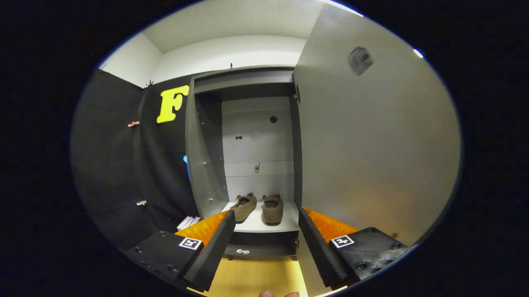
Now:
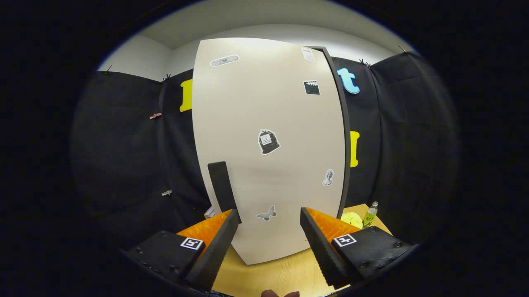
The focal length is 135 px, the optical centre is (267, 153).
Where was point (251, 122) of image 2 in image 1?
moved
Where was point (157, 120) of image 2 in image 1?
[134, 129]
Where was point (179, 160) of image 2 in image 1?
[153, 171]
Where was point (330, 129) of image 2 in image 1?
moved
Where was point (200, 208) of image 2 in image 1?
[174, 220]
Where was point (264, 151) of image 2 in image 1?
moved
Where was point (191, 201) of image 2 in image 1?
[166, 212]
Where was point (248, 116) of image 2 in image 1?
moved
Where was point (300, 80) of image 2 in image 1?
moved
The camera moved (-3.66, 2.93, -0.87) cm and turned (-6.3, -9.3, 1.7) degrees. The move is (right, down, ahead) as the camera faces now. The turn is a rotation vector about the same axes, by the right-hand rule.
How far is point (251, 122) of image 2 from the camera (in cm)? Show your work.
In image 1: it moved, so can't triangulate
Depth by eye ≈ 28.2 cm
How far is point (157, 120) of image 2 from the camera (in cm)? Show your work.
In image 1: (134, 129)
Lens distortion: too large to triangulate
Depth by eye ≈ 80.3 cm
